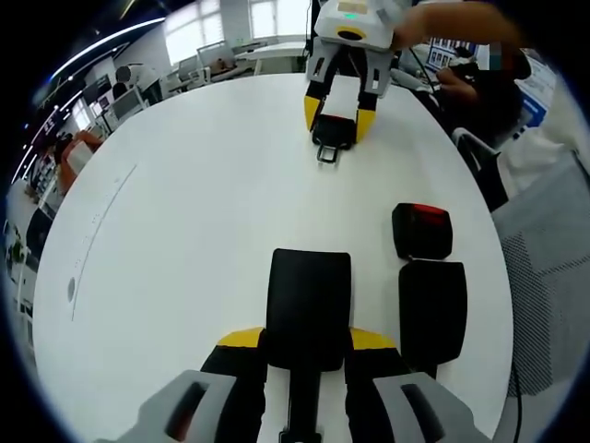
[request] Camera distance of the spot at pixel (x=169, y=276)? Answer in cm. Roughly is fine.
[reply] The spot at pixel (x=169, y=276) sits about 14 cm away.
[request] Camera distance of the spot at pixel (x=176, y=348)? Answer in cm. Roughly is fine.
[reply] The spot at pixel (x=176, y=348) sits about 11 cm away.
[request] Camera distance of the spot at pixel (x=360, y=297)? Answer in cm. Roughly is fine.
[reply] The spot at pixel (x=360, y=297) sits about 14 cm away.
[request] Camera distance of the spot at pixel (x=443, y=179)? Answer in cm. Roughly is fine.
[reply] The spot at pixel (x=443, y=179) sits about 20 cm away.
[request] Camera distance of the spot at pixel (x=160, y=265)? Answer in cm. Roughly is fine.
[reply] The spot at pixel (x=160, y=265) sits about 15 cm away.
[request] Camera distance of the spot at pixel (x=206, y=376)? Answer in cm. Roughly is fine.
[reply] The spot at pixel (x=206, y=376) sits about 5 cm away.
